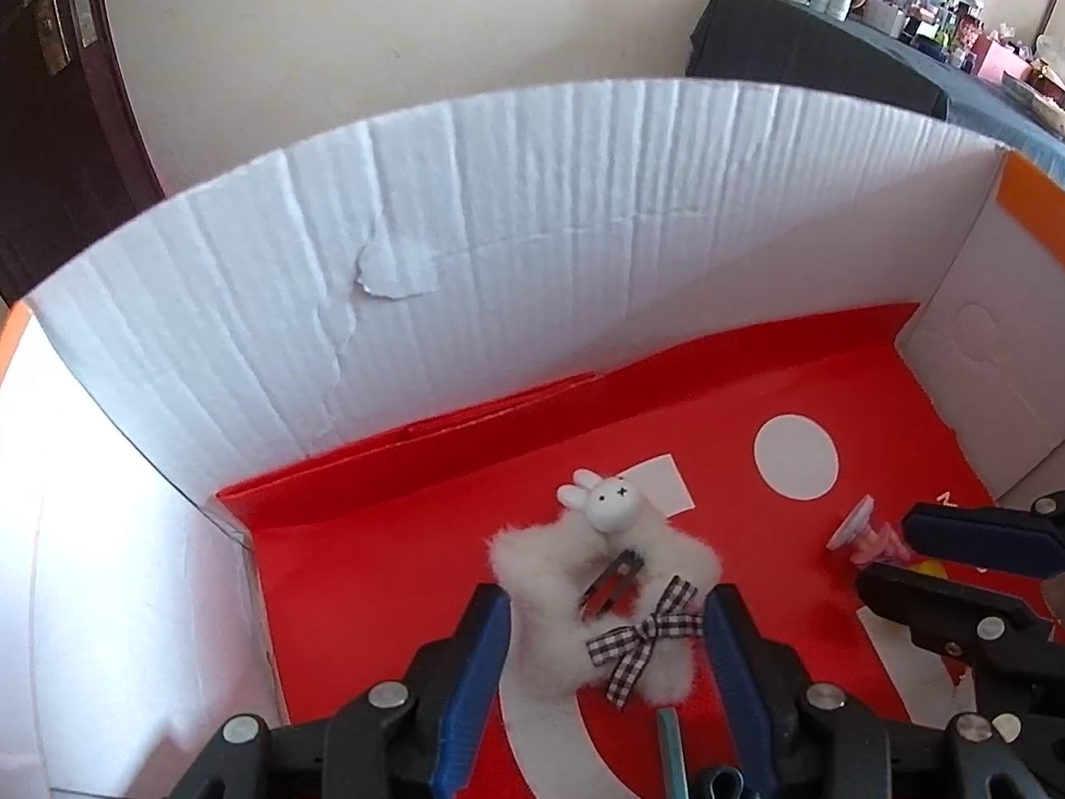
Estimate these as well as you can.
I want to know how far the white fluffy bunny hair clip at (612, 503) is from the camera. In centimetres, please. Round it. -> 13 centimetres
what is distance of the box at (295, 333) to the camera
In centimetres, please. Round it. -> 10 centimetres
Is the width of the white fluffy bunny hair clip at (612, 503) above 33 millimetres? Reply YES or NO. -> NO
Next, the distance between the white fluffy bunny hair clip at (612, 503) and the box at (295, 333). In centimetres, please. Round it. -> 9 centimetres
